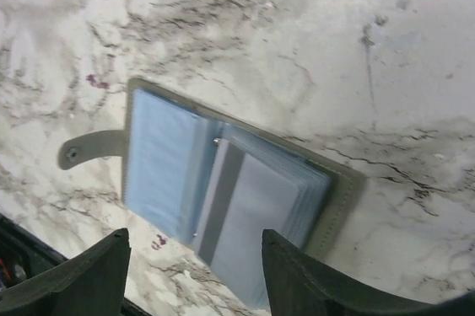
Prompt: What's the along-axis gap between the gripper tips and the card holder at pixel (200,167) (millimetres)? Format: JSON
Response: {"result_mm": 62}

